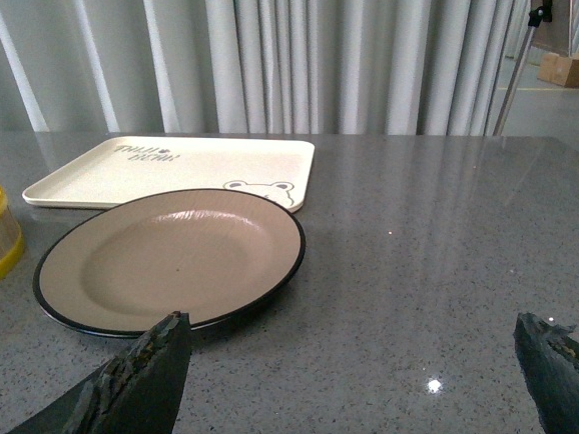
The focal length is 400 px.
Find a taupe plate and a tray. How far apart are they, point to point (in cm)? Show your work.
Taupe plate: at (203, 254), depth ~ 38.9 cm
Tray: at (127, 169), depth ~ 62.6 cm
Difference across the image ~ 22.2 cm
Depth difference = 62.6 - 38.9 = 23.7 cm
Distance = sqrt(difference across the image**2 + depth difference**2) = sqrt(22.2**2 + 23.7**2) = 32.5 cm
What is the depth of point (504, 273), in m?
0.394
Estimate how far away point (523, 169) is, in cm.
64.7
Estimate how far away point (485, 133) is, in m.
0.795
